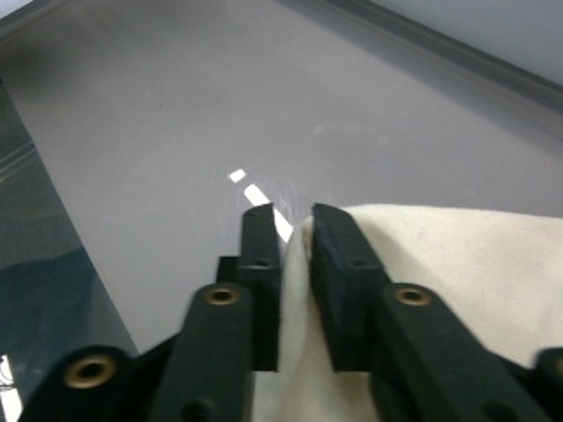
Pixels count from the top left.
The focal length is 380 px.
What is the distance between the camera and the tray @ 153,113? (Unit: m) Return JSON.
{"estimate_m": 0.176}
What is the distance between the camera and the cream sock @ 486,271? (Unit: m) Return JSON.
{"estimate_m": 0.092}
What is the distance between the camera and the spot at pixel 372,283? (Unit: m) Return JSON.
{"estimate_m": 0.073}
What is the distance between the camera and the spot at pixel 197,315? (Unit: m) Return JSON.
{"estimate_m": 0.063}
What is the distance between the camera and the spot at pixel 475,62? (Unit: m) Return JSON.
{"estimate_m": 0.160}
